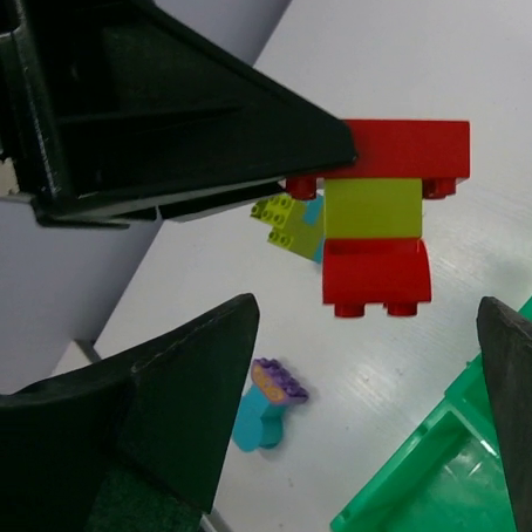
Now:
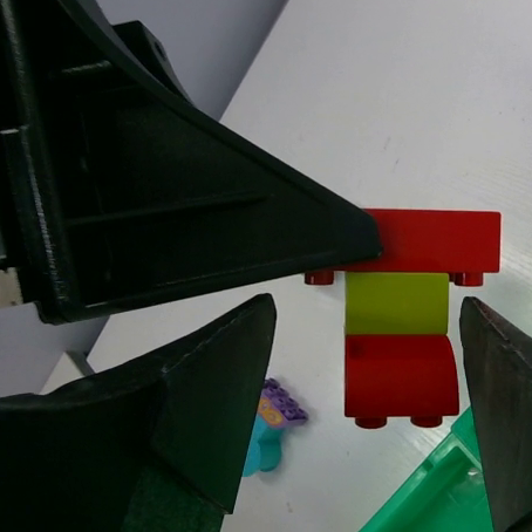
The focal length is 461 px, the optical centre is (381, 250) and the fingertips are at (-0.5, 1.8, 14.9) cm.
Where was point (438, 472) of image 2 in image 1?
[433, 439]
